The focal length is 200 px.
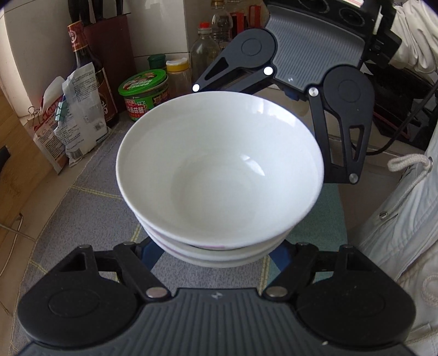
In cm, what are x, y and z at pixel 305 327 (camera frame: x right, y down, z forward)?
(2.4, 3.9, 4.2)

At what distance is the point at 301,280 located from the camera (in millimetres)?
67

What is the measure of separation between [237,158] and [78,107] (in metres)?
0.319

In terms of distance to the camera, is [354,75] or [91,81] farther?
[91,81]

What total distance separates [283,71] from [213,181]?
100mm

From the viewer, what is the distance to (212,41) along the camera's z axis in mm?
356

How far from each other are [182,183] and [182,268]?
0.115 meters

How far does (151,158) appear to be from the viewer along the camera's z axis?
4.88 inches

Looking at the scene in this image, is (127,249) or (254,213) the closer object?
(127,249)

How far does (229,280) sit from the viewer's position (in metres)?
0.197

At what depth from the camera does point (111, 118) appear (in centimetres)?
37.6

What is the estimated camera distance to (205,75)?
16.3 cm

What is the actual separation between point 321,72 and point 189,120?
0.344ft

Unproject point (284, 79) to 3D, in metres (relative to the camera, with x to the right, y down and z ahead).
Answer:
(0.051, -0.079, 0.134)

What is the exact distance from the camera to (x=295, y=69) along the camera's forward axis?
12.8cm

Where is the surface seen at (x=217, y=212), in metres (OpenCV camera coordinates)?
(0.000, 0.018, 0.129)

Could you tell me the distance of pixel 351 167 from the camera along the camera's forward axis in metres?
0.121

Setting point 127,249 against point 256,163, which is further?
point 256,163

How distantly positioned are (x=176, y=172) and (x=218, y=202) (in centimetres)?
3.6

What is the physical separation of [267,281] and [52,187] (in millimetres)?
381

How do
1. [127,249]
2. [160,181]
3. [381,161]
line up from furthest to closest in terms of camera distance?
[381,161]
[160,181]
[127,249]

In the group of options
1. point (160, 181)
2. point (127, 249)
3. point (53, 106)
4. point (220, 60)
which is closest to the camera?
point (127, 249)

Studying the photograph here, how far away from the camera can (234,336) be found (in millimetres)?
40
